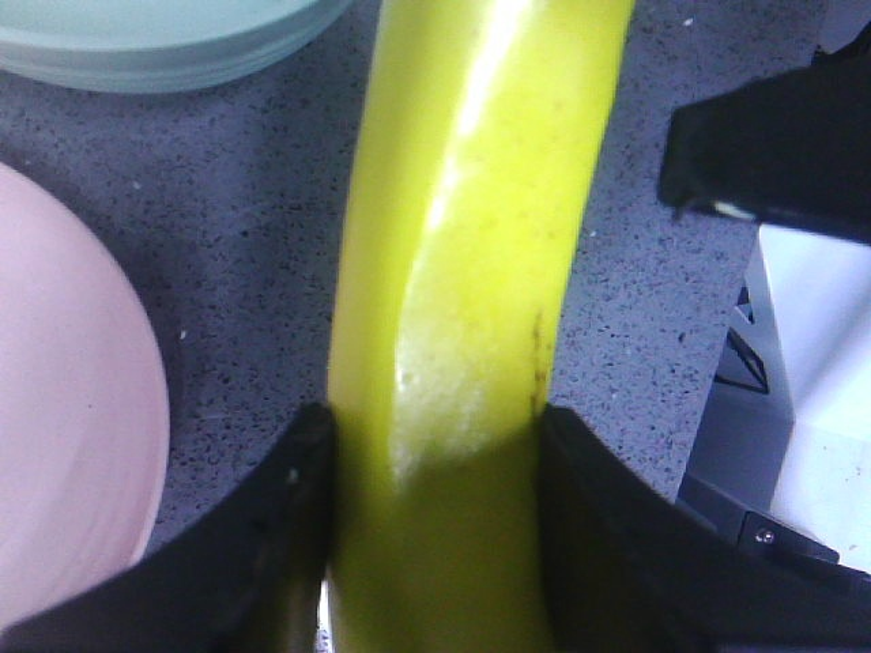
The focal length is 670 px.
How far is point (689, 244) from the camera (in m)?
0.301
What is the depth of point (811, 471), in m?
0.541
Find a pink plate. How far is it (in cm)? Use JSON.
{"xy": [83, 381], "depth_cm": 22.7}
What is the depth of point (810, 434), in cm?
54.4
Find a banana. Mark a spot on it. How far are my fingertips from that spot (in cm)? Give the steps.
Where the fingertips would meet: pixel (434, 489), depth ≈ 11.6 cm
Banana: pixel (491, 91), depth ≈ 10.4 cm
Ahead = object depth - fingertip depth = 10.4 - 11.6 = -1.2 cm
Right of the fingertips ≈ 0.9 cm
Down from the fingertips ≈ -6.5 cm
Distance = √(ahead² + right² + down²) = √((-1.2)² + 0.9² + (-6.5)²) = 6.7 cm
